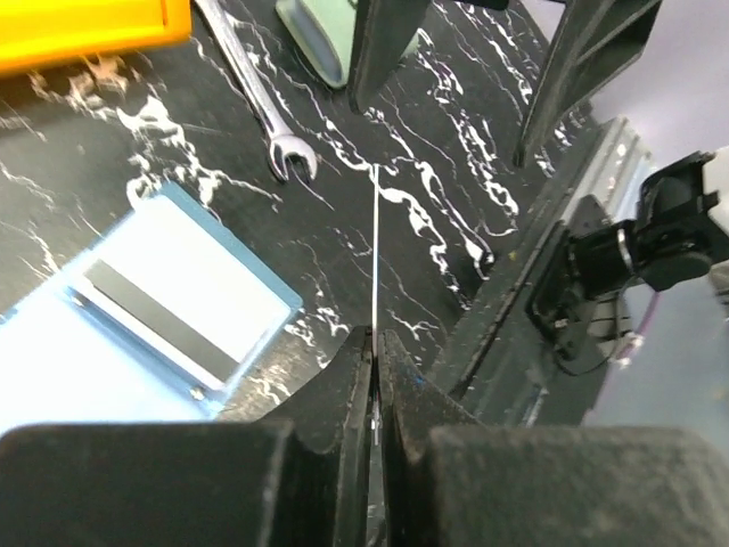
closest between the spot at pixel (722, 294) and the spot at pixel (128, 119):
the spot at pixel (128, 119)
the spot at pixel (87, 327) distance from viewpoint:
23.4 cm
the spot at pixel (493, 312) depth estimate:
40.9 cm
camera-to-spot at pixel (507, 304) distance:
42.2 cm
greater camera distance (the spot at pixel (215, 389), the spot at pixel (560, 114)):
the spot at pixel (215, 389)
